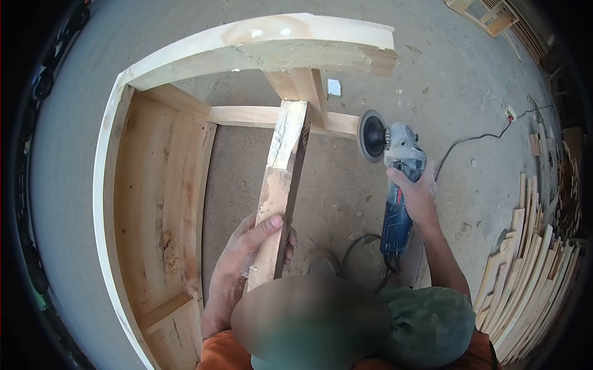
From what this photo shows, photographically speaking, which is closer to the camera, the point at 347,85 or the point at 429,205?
the point at 429,205

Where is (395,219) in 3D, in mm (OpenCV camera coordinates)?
(168, 63, 321)

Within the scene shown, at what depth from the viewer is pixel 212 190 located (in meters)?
0.485

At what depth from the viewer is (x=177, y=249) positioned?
1.465 feet

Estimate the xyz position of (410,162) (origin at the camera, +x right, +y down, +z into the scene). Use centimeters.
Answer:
(17.6, -3.9, 27.9)

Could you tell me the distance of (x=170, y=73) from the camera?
0.535ft

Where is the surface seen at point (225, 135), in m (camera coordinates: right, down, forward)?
(-0.219, -0.138, 0.479)

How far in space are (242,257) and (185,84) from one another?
57.9 cm

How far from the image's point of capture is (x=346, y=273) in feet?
1.572

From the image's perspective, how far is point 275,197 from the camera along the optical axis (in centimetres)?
24.4

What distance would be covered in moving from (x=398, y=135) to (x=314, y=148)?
24.5 cm

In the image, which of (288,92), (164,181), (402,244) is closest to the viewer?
(288,92)

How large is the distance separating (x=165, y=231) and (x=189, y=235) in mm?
72

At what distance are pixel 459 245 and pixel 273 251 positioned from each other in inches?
27.85

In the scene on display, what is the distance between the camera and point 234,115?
1.321 ft

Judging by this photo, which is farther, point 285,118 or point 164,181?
point 164,181

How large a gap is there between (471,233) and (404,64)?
70.4cm

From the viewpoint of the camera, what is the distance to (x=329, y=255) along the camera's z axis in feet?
1.561

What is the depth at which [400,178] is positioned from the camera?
0.288 m

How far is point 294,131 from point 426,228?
10.25 inches

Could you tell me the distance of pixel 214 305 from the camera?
25.0 cm

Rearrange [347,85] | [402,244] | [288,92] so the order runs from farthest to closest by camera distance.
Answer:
[347,85], [402,244], [288,92]
